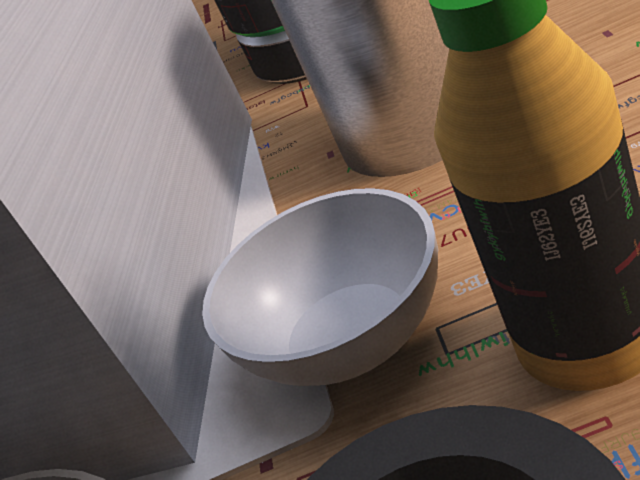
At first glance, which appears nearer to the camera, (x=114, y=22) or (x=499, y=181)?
(x=499, y=181)

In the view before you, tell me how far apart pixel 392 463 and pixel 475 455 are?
2.6 cm

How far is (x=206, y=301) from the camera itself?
36.1 cm

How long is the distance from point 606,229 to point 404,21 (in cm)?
17.2

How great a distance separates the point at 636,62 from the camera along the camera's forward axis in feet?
1.467

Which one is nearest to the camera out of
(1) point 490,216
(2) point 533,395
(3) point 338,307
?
(1) point 490,216

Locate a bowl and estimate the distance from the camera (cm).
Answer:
(325, 288), 39.0 cm

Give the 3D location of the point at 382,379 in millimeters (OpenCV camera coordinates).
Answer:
(24, 53, 348)

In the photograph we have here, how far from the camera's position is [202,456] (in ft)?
1.148

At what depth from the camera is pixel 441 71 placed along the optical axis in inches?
16.80

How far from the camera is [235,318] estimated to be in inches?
14.58

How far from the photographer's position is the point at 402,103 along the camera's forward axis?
427 mm

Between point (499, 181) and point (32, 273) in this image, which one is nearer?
point (499, 181)

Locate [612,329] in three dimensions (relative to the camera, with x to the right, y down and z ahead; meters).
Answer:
(0.092, 0.028, 0.291)

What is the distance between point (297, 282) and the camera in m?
0.391

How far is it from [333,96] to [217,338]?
14.8 centimetres

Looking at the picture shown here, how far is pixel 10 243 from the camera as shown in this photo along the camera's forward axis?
287 mm

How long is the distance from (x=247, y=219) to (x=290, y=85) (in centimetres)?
14.0
